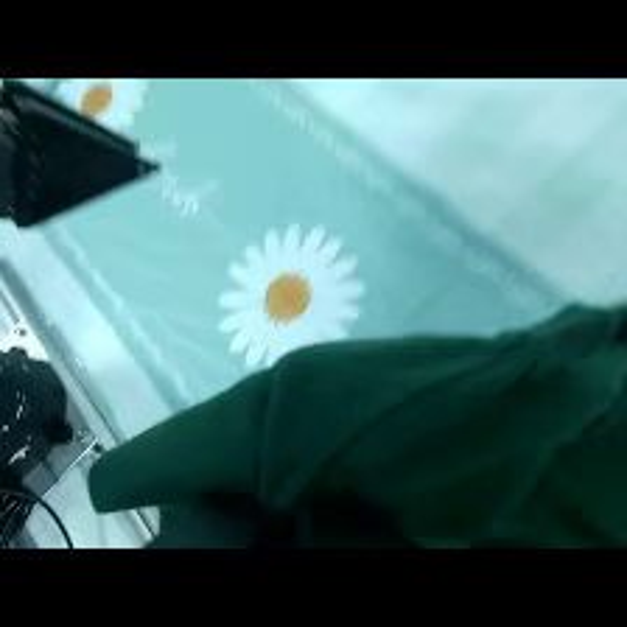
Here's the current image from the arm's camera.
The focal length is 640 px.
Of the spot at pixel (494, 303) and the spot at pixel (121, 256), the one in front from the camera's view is the spot at pixel (494, 303).
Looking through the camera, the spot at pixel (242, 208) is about 52.2 cm away.
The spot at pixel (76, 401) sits 56.6 cm from the camera.
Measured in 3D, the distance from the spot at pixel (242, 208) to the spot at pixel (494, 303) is 21.6 cm.
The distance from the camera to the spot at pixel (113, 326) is 56.3 cm.
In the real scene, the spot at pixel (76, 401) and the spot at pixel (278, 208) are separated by 24.5 cm, point to point.
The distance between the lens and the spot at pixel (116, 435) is 53.9 cm.
